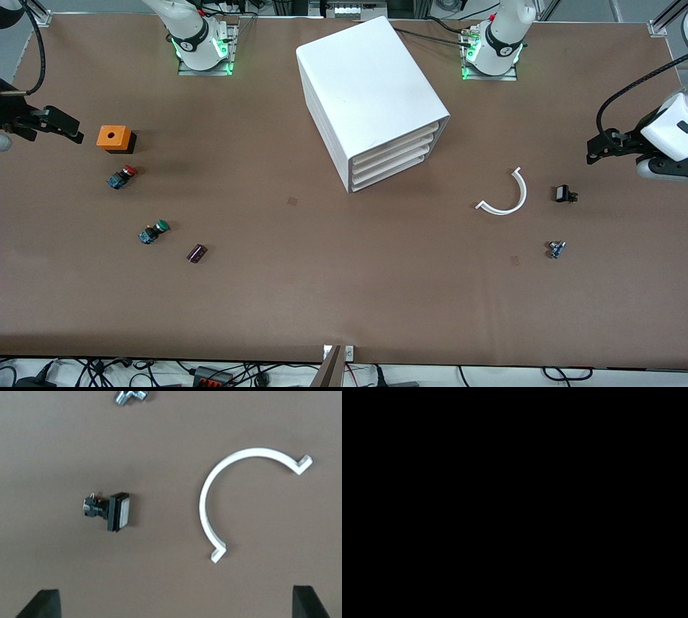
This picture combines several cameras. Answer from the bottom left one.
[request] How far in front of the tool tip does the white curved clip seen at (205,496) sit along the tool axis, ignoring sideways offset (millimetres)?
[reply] 395 millimetres
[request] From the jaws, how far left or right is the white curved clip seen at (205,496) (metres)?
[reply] 0.013 metres right
